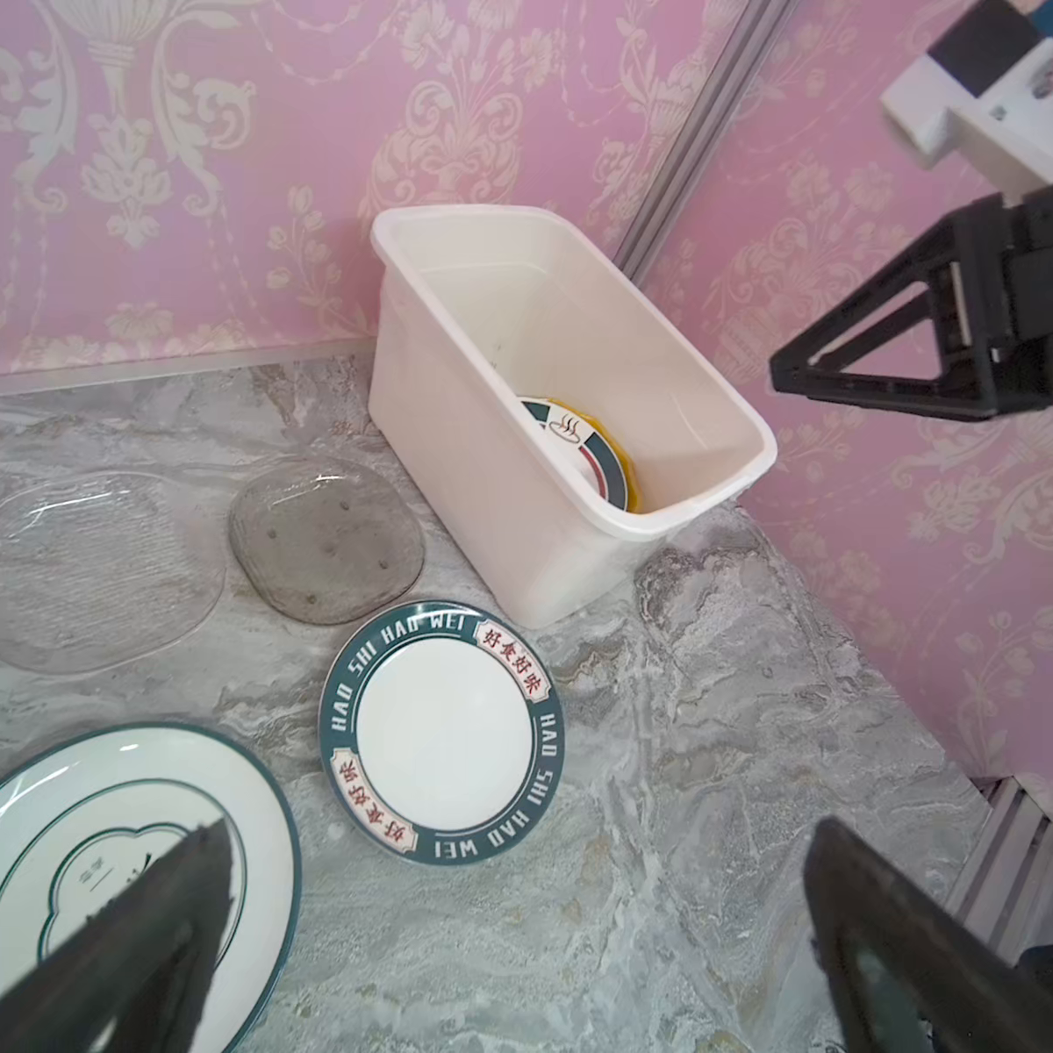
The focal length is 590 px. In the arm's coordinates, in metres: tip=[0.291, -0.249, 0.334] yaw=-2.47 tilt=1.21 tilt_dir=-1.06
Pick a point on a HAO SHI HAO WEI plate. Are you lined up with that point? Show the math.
HAO SHI HAO WEI plate: pixel (440, 704)
Where the gripper would land, going straight down: (296, 995)
Error right in the image ≈ 0.066 m
Error up in the image ≈ 0.166 m
Image right, in the arm's axes = (cos(yaw), sin(yaw)) = (cos(-2.47), sin(-2.47)) = (-0.783, -0.622)
Image up, in the arm's axes = (-sin(yaw), cos(yaw)) = (0.622, -0.783)
Move = error right × image right + error up × image up = 0.066 × (-0.783, -0.622) + 0.166 × (0.622, -0.783) = (0.052, -0.171) m
New position = tip + move = (0.291, -0.249) + (0.052, -0.171) = (0.343, -0.420) m
Length of the move = √(0.052² + (-0.171)²) = 0.179 m
Lined up (within 0.02 m)? 0.179 ≥ 0.02, so no
